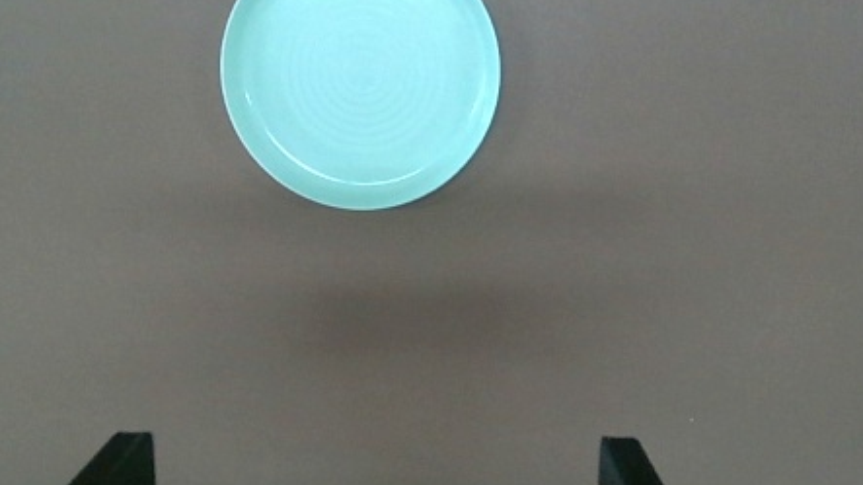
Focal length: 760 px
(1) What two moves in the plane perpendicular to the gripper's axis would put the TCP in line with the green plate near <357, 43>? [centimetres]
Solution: 3.7 cm to the left, 11.5 cm up.
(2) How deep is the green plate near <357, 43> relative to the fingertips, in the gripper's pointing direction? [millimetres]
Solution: 351 mm.
